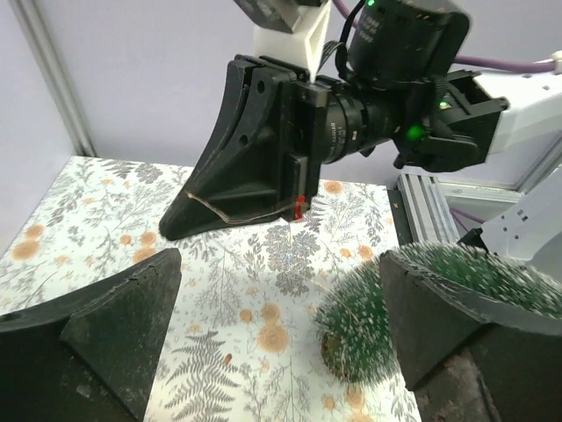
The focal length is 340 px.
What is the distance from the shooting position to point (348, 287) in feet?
1.001

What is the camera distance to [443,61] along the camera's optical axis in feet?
0.801

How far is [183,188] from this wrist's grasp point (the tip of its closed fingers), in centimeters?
10.6

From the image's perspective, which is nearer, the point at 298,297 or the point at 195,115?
the point at 298,297

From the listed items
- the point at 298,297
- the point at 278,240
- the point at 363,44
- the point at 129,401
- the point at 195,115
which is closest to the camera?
the point at 129,401

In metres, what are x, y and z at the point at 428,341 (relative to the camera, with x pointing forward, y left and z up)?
(0.099, -0.043, -0.037)

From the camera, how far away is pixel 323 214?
0.705m

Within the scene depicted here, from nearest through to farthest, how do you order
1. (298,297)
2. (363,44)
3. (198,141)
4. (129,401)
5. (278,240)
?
(129,401) → (363,44) → (298,297) → (278,240) → (198,141)

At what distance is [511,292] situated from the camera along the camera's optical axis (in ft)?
0.653

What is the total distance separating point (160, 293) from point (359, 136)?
18.6 centimetres

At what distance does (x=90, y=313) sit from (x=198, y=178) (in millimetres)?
147

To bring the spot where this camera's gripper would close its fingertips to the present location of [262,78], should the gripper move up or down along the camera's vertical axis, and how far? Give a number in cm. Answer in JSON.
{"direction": "up", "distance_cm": 9.7}

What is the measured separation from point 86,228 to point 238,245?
11.15 inches

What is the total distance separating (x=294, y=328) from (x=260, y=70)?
43.1cm

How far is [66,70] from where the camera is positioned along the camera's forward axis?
64.6 centimetres

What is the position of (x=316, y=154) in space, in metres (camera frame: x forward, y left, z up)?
(0.220, -0.022, 0.038)

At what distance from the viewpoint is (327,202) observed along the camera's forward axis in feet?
2.391

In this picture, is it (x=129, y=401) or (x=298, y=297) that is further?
(x=298, y=297)

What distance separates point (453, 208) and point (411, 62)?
0.614 m

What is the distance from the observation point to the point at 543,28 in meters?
0.555

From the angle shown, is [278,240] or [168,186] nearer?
[278,240]

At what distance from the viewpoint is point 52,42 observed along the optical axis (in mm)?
605

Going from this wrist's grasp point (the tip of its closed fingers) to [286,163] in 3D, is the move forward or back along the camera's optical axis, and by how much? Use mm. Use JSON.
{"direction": "forward", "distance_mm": 72}

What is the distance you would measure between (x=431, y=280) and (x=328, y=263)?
526 millimetres

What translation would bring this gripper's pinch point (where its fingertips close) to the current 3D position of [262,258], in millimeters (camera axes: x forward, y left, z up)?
(473, 35, -60)

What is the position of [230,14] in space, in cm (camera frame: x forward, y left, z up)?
(56.8, 8.6, 33.4)

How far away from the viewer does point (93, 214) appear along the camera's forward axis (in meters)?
0.651
